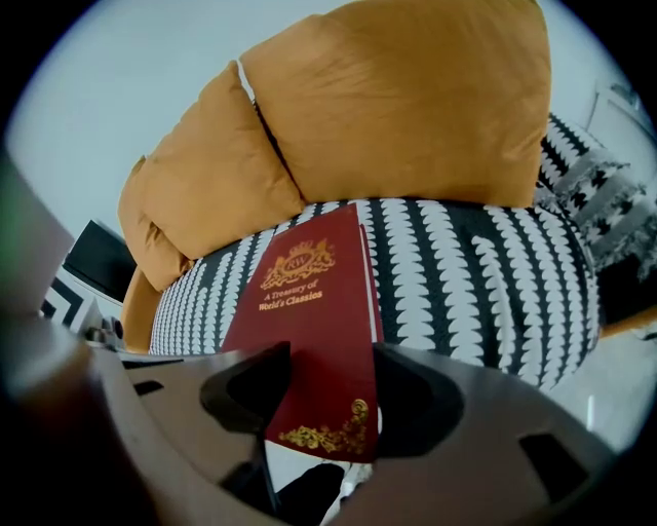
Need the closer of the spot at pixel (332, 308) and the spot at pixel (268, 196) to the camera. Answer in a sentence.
The spot at pixel (332, 308) is closest.

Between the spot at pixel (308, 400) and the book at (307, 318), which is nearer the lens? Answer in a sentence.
It looks like the spot at pixel (308, 400) is nearer.

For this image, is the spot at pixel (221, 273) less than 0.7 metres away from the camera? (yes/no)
yes

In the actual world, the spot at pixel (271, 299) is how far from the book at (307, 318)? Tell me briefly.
Estimated: 0.045 metres.

